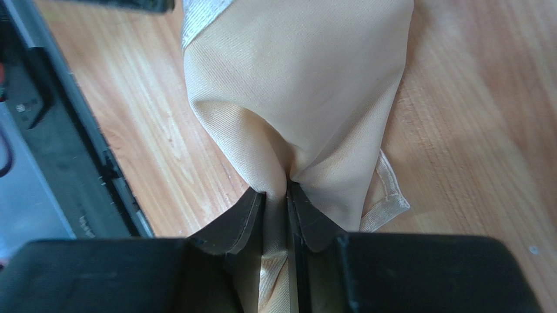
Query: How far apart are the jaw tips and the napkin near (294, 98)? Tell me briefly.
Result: The distance separating the napkin near (294, 98) from the fingertips is 64 mm.
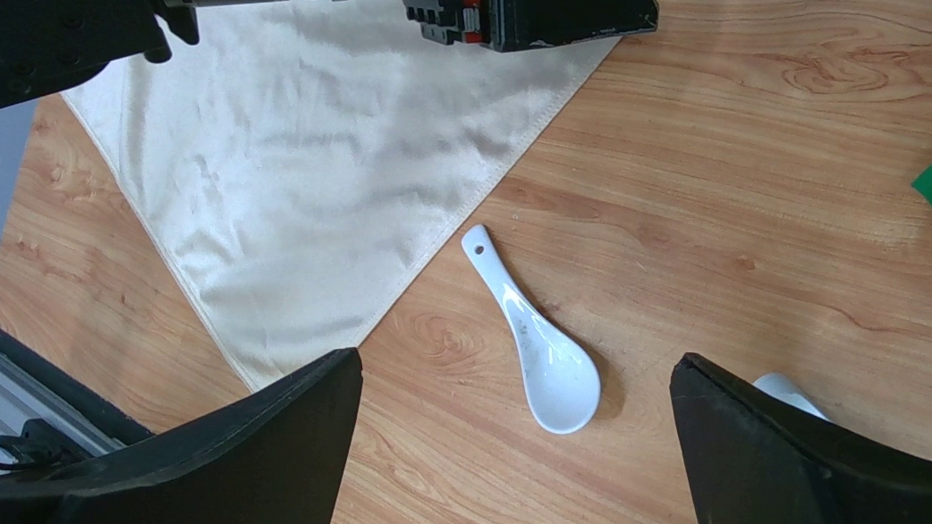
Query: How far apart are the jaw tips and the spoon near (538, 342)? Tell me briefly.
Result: The distance separating the spoon near (538, 342) from the fingertips is 177 mm.
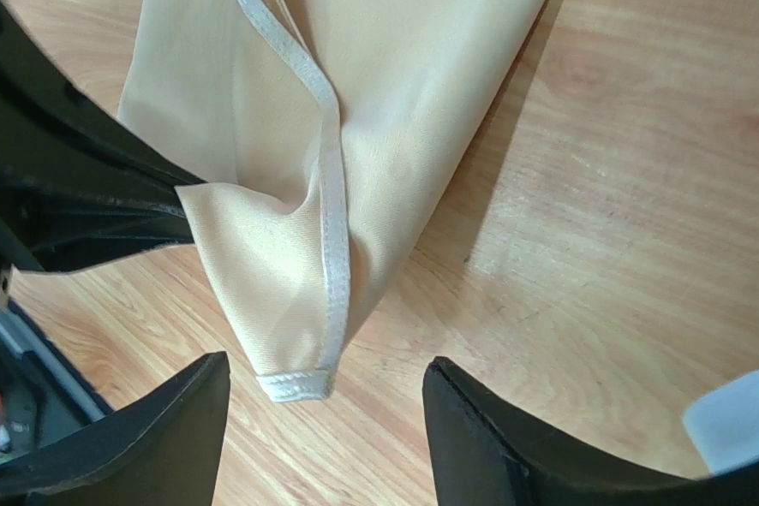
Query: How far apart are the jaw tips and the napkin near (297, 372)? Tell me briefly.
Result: The distance separating the napkin near (297, 372) from the fingertips is 18 mm.
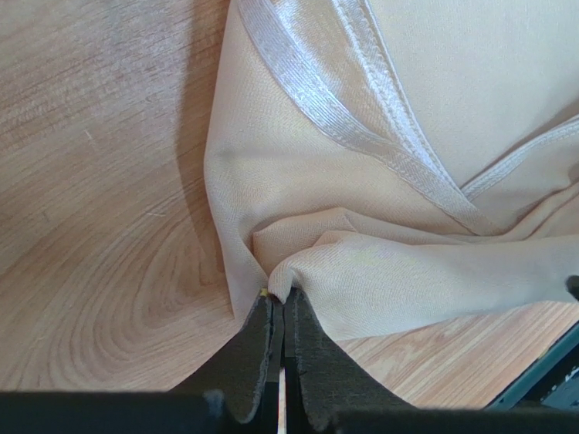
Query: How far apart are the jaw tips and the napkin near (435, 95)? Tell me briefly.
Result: The distance separating the napkin near (435, 95) from the fingertips is 94 mm.
